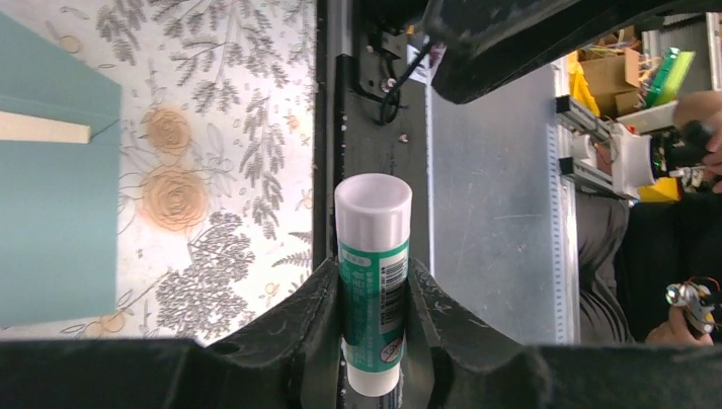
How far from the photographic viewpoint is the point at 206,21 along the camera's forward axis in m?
0.298

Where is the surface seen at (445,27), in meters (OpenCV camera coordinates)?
(0.017, -0.036, 0.090)

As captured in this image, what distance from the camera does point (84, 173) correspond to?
0.239m

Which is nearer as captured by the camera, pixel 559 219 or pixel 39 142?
pixel 39 142

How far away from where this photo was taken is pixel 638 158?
0.901m

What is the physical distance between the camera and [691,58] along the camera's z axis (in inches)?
113.05

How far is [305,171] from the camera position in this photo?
34.8cm

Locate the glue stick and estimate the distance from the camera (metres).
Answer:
[373,254], 0.110 metres

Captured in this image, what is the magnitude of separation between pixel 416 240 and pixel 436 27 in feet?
1.162

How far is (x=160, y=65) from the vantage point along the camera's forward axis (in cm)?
27.4

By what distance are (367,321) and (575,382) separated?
9.3 centimetres

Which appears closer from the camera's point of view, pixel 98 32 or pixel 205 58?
pixel 98 32

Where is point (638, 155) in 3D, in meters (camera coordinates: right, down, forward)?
(0.593, -0.105, 0.901)

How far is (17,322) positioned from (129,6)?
0.602ft

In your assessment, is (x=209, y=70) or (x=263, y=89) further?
(x=263, y=89)

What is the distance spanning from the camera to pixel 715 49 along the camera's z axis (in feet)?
9.721

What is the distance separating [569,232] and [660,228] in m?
0.386

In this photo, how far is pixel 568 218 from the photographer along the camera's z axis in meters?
0.751
